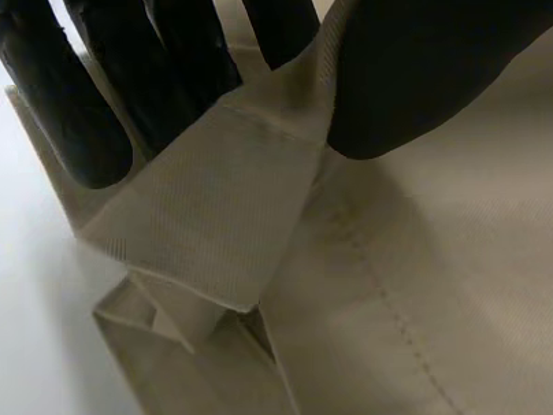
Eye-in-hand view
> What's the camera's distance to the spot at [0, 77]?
It's 13.9 inches away.
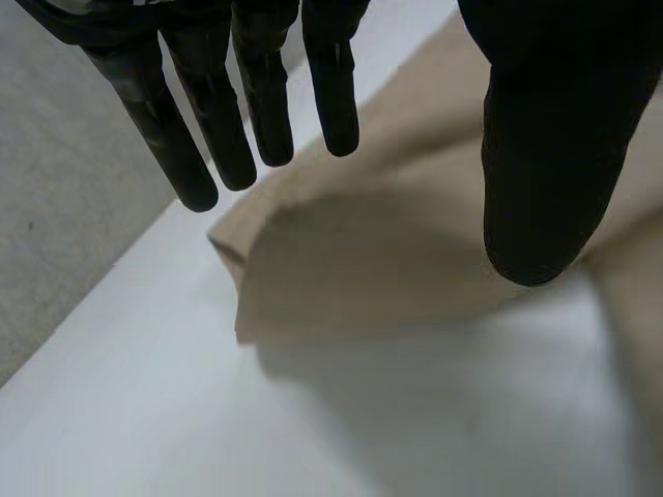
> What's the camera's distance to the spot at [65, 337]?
It's 18.3 inches away.
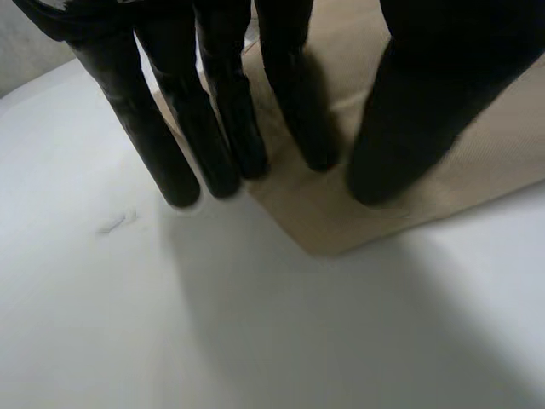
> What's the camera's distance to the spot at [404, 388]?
It's 3.8 inches away.
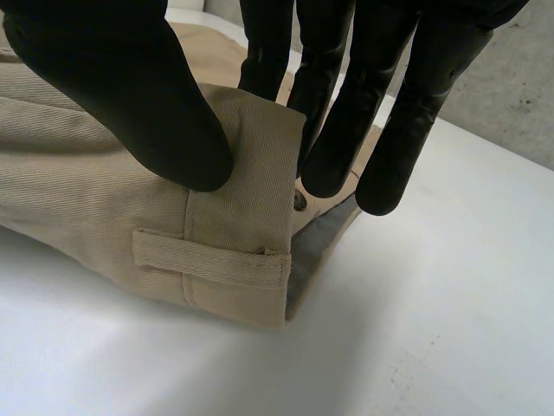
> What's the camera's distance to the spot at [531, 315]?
It's 8.7 inches away.
